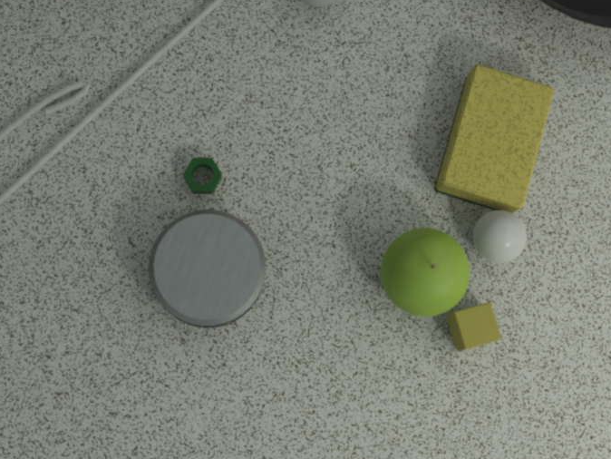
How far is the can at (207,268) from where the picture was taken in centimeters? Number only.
72
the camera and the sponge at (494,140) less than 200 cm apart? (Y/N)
Y
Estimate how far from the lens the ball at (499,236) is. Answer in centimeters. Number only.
73
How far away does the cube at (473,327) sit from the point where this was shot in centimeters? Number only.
73
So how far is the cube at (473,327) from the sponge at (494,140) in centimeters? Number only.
14
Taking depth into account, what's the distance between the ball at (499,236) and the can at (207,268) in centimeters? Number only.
22
